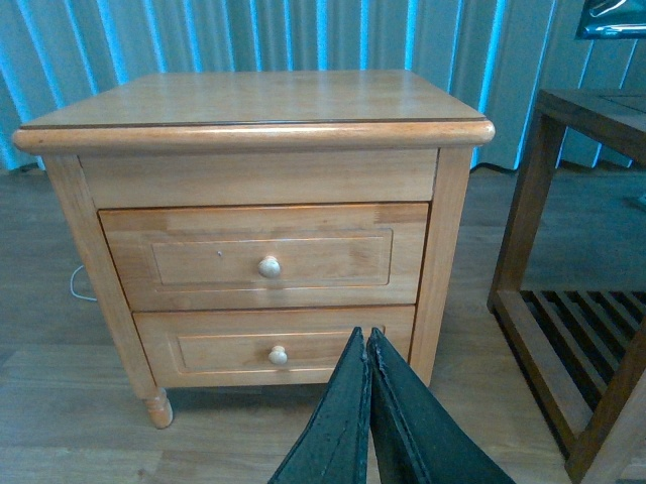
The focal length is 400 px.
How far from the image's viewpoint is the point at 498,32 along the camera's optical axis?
1439 millimetres

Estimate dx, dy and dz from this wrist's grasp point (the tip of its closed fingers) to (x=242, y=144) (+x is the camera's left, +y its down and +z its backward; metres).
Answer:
(0.087, -0.123, -0.293)

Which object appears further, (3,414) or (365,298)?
(3,414)

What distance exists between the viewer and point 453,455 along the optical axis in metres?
0.06

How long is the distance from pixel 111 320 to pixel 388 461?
0.53 m

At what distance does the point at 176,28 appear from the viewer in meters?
1.37

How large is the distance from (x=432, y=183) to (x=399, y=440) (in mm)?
398

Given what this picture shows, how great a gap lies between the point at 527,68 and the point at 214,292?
148.3cm

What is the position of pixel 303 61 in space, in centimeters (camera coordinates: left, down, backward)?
(7.4, -67.7, -145.5)

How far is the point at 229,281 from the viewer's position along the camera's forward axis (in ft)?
1.61

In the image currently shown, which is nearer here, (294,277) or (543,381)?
(294,277)

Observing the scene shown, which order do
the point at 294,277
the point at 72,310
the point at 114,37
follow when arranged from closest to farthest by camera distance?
the point at 294,277, the point at 72,310, the point at 114,37

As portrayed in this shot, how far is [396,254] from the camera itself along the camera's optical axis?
1.575ft

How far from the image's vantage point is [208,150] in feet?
1.31

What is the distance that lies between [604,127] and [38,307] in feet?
3.84

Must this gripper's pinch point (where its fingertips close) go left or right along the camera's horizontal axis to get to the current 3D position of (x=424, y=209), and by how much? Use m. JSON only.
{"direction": "right", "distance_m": 0.105}

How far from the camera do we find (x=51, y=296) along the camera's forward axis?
0.99m

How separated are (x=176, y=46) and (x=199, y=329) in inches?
49.10

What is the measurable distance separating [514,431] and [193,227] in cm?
58.8

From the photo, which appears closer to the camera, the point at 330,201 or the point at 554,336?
the point at 330,201

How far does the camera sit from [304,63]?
1.46 meters

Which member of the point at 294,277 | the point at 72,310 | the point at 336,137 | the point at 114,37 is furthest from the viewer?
the point at 114,37

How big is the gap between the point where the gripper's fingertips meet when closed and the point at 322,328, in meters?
0.45

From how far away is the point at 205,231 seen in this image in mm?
454

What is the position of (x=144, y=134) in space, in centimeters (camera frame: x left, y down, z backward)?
(17.3, -10.9, -38.6)

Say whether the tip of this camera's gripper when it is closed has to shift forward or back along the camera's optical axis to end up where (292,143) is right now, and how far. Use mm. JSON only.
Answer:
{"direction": "forward", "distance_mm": 294}

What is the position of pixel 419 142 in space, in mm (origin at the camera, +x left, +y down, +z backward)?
(-96, -104, -401)
